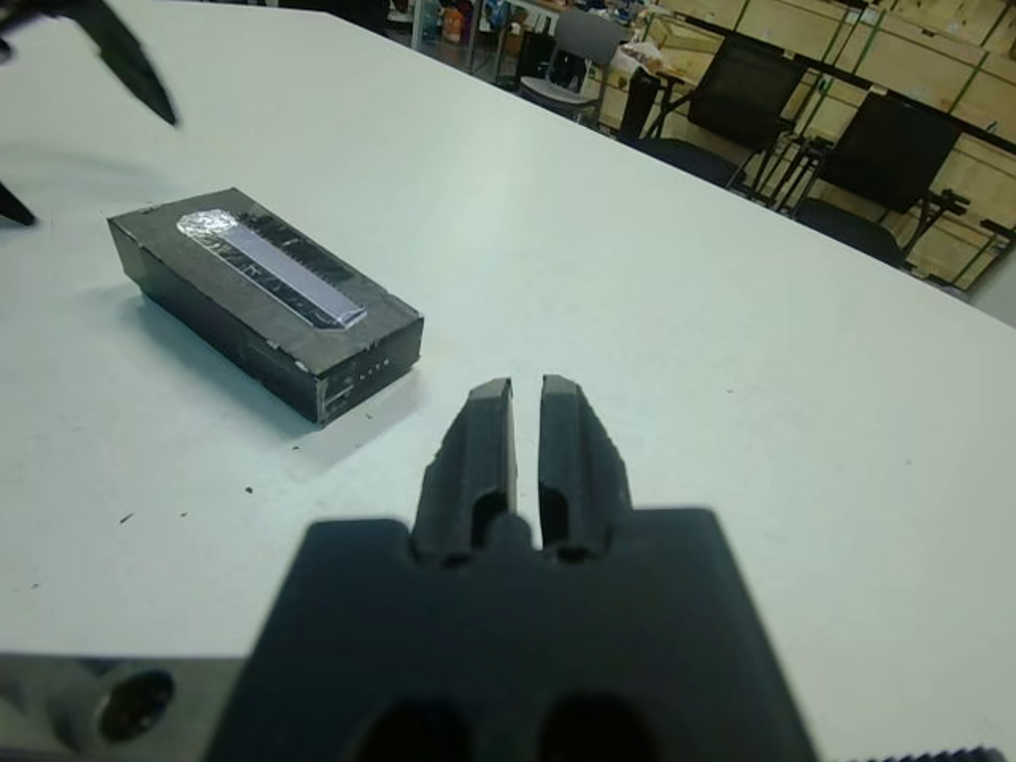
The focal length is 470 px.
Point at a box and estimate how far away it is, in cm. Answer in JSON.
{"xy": [265, 294], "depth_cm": 17.9}
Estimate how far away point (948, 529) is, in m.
0.218
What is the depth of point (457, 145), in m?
0.443
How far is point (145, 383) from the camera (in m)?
0.165
